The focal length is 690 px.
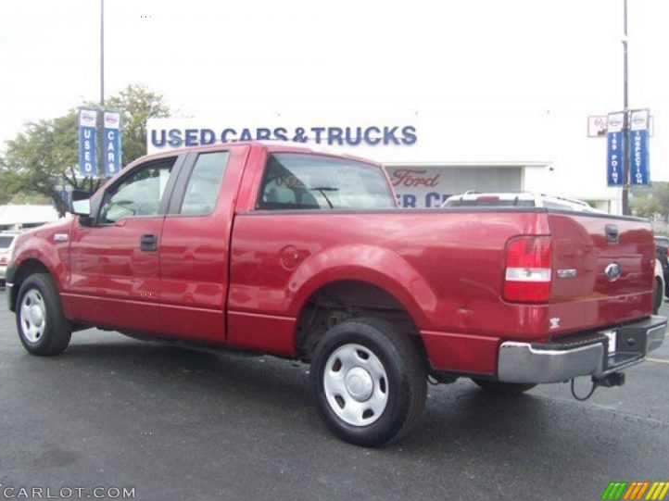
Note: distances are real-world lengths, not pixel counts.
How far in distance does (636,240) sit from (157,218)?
351 cm

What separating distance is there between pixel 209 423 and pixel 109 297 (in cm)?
168

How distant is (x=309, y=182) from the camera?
17.5 feet

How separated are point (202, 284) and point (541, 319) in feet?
8.09

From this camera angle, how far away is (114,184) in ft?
19.8

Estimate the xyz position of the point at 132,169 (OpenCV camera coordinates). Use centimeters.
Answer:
(-174, -69, 591)

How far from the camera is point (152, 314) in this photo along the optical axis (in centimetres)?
538

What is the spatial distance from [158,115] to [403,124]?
1883 cm

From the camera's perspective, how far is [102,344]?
7.40 m

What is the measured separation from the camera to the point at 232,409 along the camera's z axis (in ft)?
16.3

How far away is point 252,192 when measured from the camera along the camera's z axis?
16.4 ft

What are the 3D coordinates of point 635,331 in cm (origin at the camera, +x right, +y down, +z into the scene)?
(192, 51, 442)

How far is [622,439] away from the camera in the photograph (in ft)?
15.1

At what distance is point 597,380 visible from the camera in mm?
4128

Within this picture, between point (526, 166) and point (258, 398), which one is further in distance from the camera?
point (526, 166)

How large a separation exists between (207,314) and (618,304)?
9.13 ft

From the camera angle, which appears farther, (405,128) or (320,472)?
(405,128)

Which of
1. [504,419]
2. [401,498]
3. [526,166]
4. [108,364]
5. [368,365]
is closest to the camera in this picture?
[401,498]

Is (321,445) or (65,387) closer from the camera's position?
(321,445)

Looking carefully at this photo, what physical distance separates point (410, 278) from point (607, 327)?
1353mm

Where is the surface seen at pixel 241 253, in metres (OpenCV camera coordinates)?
(-0.65, 0.02, 4.77)

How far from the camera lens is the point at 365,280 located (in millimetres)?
4156

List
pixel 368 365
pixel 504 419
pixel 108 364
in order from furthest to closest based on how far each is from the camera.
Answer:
pixel 108 364
pixel 504 419
pixel 368 365
